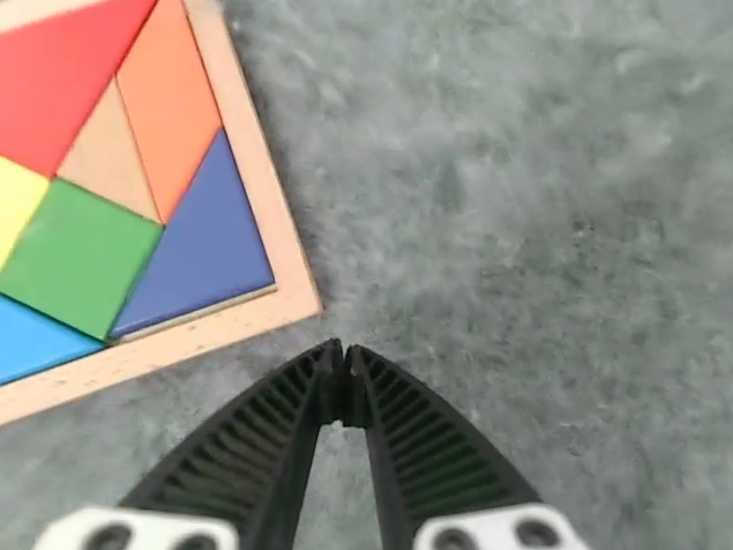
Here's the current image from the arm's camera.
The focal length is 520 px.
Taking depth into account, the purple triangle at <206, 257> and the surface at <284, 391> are six centimetres apart.
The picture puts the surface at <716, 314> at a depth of sixteen centimetres.
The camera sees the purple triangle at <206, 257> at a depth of fifteen centimetres.
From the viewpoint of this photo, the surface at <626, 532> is fifteen centimetres away.
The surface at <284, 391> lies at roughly eleven centimetres from the camera.
